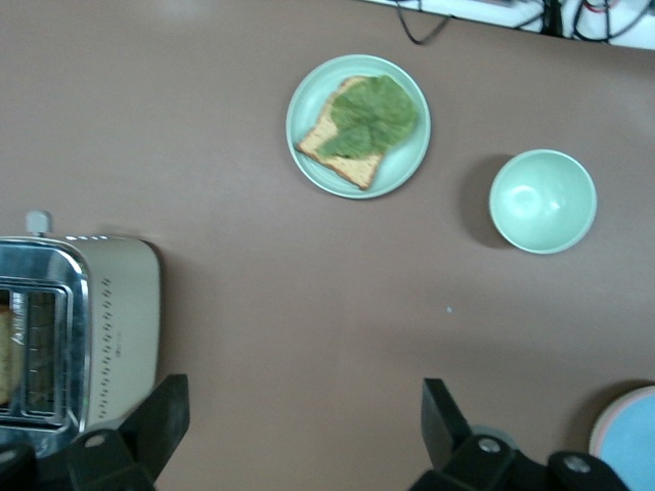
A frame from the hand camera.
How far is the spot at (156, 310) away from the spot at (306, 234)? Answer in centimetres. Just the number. 24.3
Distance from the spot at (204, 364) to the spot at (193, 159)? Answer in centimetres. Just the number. 31.1
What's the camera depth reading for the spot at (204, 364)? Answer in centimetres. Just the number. 60.2
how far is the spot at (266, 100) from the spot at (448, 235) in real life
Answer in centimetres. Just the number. 33.0
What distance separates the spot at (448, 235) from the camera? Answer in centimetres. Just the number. 57.2
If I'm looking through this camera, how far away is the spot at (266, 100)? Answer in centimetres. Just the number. 57.8
